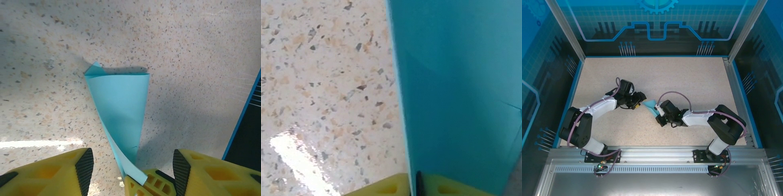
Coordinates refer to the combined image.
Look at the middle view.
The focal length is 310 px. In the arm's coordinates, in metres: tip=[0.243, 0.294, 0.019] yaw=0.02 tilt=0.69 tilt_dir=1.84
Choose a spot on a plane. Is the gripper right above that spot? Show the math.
Plane: at (499, 22)
Spot straight below the gripper: (424, 184)
Error right in the picture ≈ 0.028 m
Error up in the picture ≈ 0.053 m
Picture right, in the arm's axes = (cos(yaw), sin(yaw)) = (cos(0.02), sin(0.02)) = (1.000, 0.020)
Picture up, in the arm's axes = (-sin(yaw), cos(yaw)) = (-0.020, 1.000)
Move = error right · picture right + error up · picture up = 0.028 · (1.000, 0.020) + 0.053 · (-0.020, 1.000) = (0.027, 0.054) m
Goal = tip + move = (0.243, 0.294) + (0.027, 0.054) = (0.270, 0.348) m
Distance to move = √(0.027² + 0.054²) = 0.060 m
Lined up (within 0.02 m)? 0.060 ≥ 0.02, so no
